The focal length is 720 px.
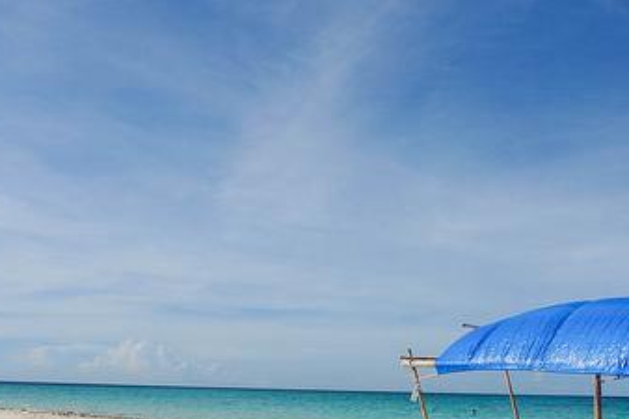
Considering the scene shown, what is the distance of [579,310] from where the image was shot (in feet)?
36.0

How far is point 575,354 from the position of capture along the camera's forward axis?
1000 centimetres

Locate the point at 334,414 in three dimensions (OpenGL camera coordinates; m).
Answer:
(1.64, -16.95, -58.16)

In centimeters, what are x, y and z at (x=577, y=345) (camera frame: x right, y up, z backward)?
(387, -200, -1010)

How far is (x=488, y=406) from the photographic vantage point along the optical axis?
76321mm

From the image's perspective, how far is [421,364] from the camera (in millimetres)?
12821

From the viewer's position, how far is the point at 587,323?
10.4 meters

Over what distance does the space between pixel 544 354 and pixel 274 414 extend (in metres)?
49.1

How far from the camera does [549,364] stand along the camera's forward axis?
10.3 m

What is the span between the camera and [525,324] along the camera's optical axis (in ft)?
37.7

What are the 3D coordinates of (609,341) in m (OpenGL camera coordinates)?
(4.16, -1.87, -9.65)

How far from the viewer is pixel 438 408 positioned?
251ft

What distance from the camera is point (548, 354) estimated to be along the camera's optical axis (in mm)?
10445
